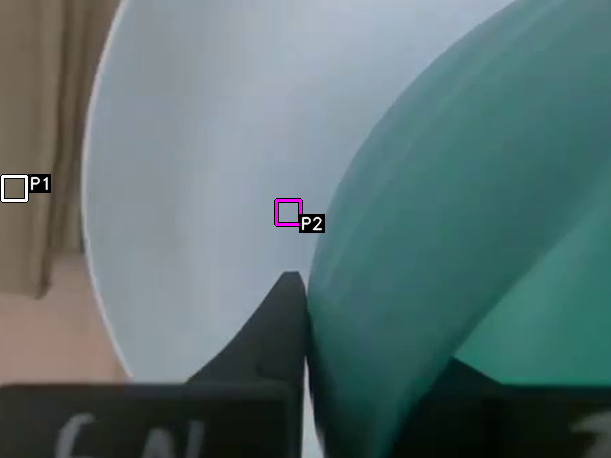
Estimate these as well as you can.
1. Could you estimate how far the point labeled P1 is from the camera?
roughly 0.124 m
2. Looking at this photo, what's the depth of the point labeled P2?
roughly 0.145 m
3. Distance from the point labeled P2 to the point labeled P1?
roughly 0.086 m
